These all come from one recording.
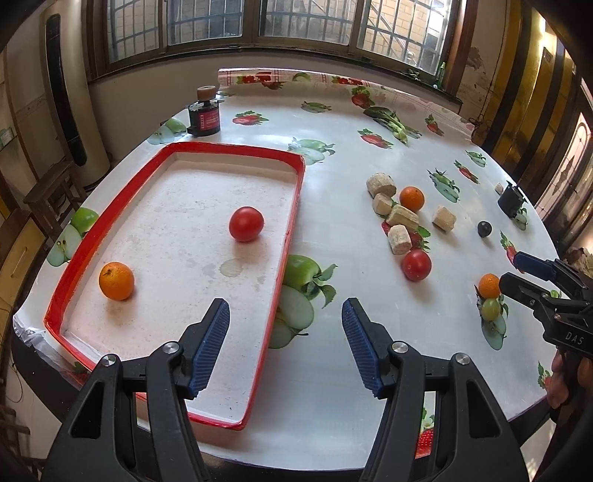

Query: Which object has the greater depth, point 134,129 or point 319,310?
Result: point 134,129
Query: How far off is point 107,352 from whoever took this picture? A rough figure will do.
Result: approximately 0.13 m
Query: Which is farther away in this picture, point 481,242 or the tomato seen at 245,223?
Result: point 481,242
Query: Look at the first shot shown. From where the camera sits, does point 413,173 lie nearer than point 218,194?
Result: no
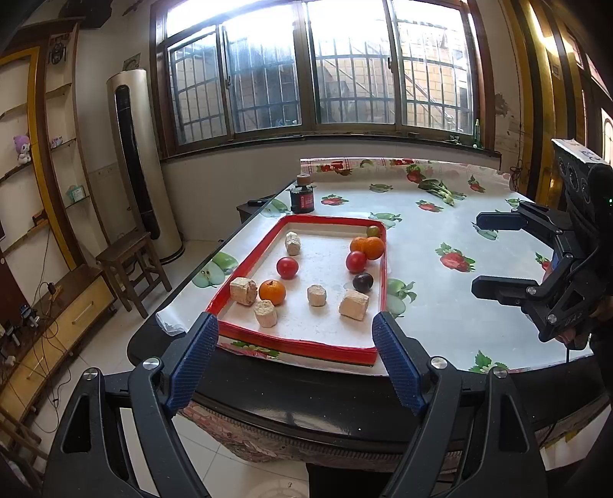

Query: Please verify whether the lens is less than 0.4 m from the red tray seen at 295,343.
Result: yes
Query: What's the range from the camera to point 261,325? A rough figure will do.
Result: approximately 0.27 m
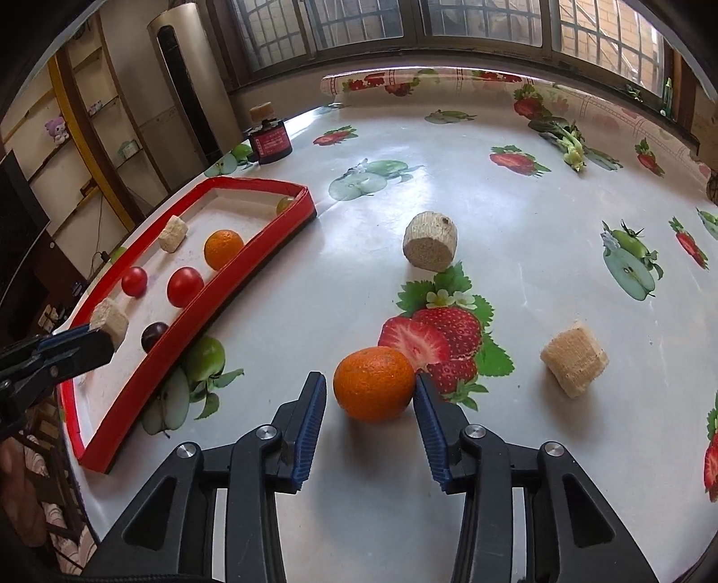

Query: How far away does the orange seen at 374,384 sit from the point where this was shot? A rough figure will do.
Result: approximately 0.11 m
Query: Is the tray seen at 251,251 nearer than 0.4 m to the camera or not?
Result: yes
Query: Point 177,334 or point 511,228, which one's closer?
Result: point 177,334
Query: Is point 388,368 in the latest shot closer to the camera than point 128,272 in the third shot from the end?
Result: yes
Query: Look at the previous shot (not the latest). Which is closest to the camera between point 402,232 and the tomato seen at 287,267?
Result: the tomato seen at 287,267
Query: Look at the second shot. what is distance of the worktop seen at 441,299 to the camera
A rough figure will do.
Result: approximately 0.28 m
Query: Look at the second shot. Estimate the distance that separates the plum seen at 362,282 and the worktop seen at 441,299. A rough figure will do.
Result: approximately 0.12 m
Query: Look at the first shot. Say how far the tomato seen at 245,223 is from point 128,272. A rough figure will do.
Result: approximately 0.12 m
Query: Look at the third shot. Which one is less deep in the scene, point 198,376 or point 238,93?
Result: point 198,376
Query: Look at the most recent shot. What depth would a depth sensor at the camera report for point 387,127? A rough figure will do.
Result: approximately 0.36 m
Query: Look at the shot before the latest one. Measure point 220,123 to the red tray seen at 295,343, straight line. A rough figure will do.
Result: approximately 2.07 m
